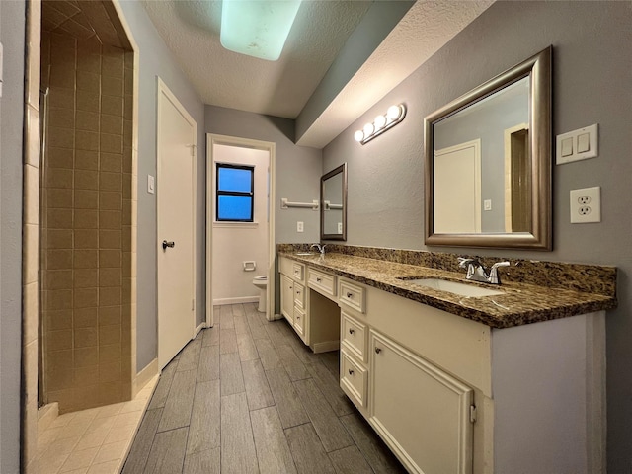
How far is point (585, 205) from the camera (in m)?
0.80
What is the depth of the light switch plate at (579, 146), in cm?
81.8
